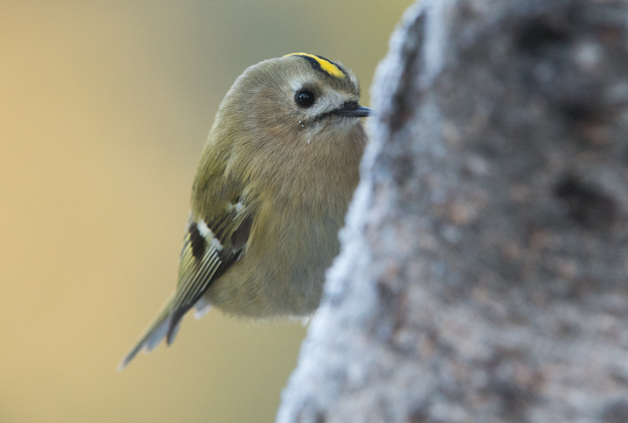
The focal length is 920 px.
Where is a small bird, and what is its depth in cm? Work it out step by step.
Location: (269, 193)
Opposite edges: (120, 369), (326, 60)
Size in pixels = √((326 - 120)² + (369 - 60)²) = 371 px
Physical size ≈ 8.1 cm
Depth = focal length · physical size / size in pixels = 920 · 8.1 / 371 = 20.1 cm
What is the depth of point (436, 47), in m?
0.111
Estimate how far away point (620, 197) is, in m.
0.106
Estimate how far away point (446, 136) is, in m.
0.111
